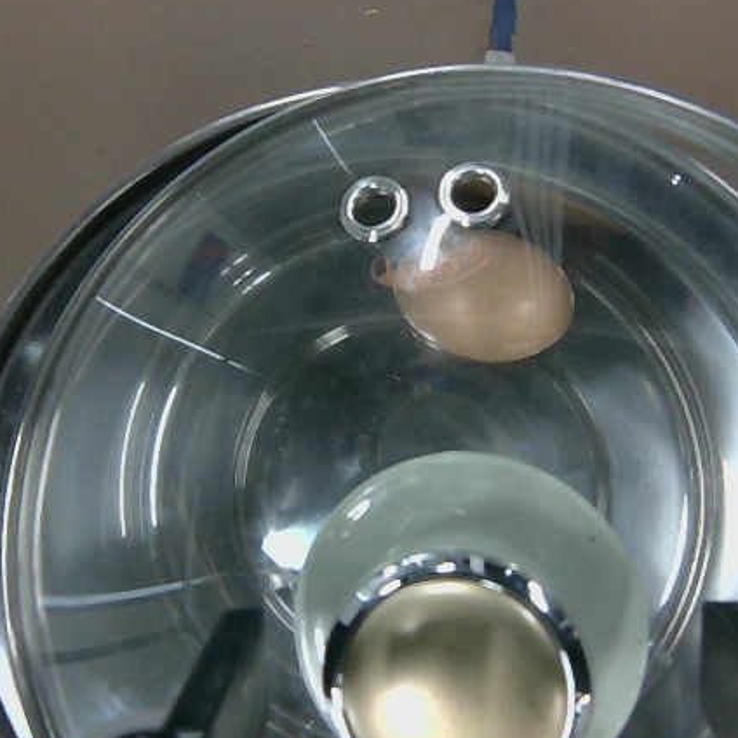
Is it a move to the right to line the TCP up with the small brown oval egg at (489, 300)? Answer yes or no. yes
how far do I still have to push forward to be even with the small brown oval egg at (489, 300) around 9.8 cm
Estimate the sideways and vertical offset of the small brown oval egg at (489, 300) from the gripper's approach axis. 1.0 cm to the right, 6.2 cm up
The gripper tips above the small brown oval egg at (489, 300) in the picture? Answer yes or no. no
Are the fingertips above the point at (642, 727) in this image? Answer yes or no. yes
